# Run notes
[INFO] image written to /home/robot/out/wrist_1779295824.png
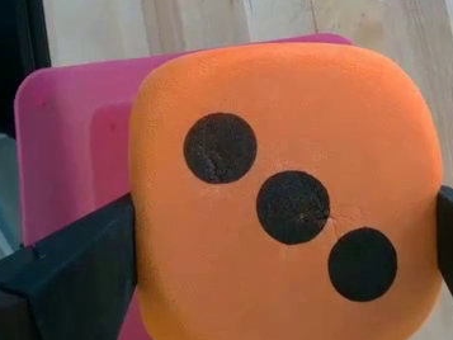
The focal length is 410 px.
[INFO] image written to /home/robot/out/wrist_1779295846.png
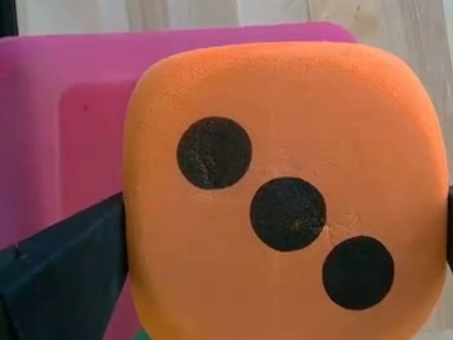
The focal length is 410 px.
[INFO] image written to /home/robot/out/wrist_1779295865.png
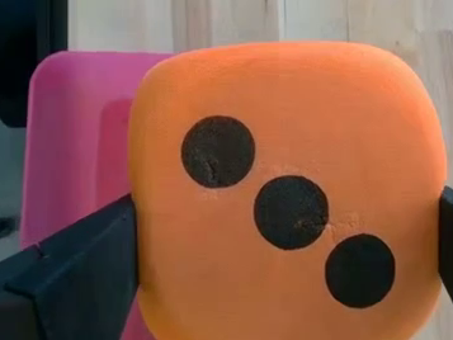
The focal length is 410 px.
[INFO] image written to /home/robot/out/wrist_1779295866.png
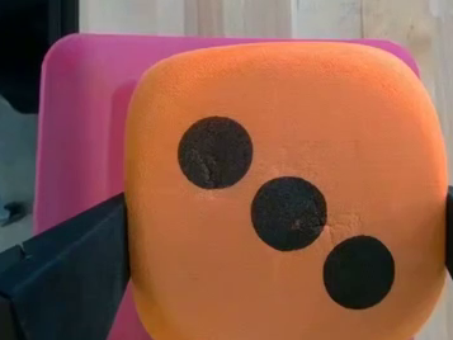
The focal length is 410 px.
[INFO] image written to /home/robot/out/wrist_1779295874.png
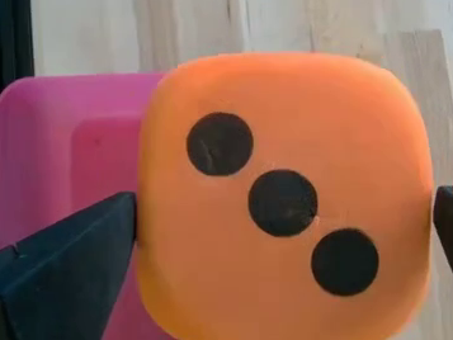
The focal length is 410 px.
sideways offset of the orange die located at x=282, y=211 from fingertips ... left: 0.4 cm
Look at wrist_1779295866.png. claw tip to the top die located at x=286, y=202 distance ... 1.4 cm
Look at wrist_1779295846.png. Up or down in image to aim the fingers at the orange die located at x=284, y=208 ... up
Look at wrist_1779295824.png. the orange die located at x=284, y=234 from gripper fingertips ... 1.6 cm
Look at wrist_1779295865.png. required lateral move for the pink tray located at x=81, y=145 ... left
